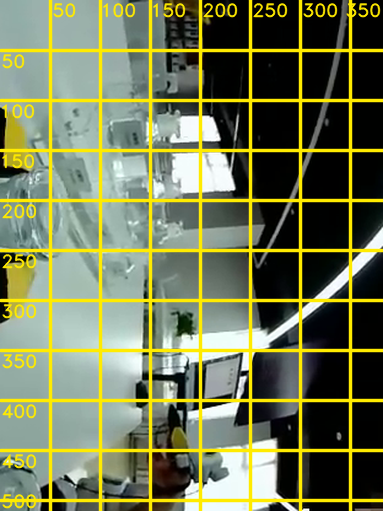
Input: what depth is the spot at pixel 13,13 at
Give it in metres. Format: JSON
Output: {"result_m": 0.114}
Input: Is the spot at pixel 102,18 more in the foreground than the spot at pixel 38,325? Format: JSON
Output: {"result": false}
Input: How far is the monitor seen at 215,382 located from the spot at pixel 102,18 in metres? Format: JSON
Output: {"result_m": 1.405}
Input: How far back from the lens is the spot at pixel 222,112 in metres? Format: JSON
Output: {"result_m": 5.648}
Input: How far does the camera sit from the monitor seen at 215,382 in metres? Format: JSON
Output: {"result_m": 1.117}
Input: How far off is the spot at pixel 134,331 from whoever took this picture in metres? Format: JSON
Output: {"result_m": 0.810}
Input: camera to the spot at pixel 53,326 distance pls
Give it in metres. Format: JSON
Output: {"result_m": 0.260}
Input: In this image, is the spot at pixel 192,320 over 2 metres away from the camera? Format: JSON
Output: {"result": true}
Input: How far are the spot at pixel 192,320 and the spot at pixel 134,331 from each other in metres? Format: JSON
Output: {"result_m": 2.383}
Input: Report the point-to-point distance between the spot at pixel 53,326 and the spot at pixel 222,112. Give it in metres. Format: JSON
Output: {"result_m": 6.521}
